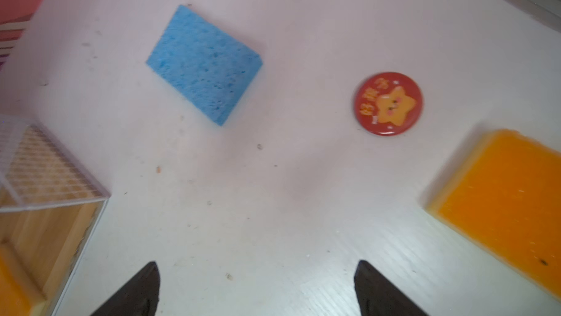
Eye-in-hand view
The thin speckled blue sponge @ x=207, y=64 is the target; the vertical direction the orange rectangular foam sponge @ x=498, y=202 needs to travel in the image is up.
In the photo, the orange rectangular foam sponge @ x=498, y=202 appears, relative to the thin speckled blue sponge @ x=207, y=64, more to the right.
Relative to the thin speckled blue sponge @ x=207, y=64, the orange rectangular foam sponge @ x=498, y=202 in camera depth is closer.
